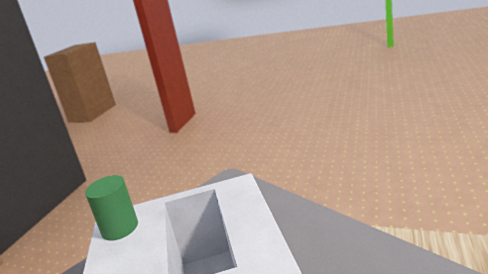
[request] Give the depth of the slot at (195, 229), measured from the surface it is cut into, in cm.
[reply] approx. 7 centimeters
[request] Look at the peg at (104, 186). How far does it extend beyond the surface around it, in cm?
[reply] approx. 4 centimeters
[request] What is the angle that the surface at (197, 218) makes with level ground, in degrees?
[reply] approx. 90 deg
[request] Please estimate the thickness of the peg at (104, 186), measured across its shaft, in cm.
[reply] approx. 3 centimeters
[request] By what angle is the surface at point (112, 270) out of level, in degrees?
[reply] approx. 0 deg
